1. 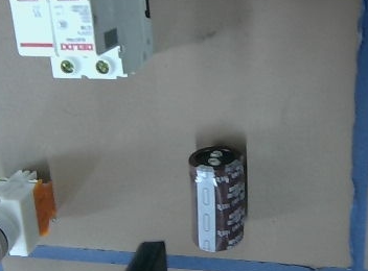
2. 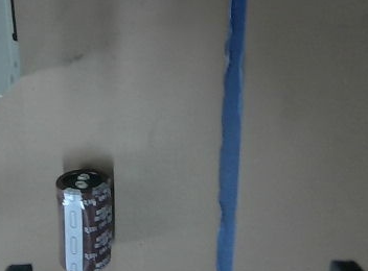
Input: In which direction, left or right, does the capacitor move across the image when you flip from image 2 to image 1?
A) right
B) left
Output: A)
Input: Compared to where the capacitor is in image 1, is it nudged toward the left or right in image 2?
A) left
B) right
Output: A)
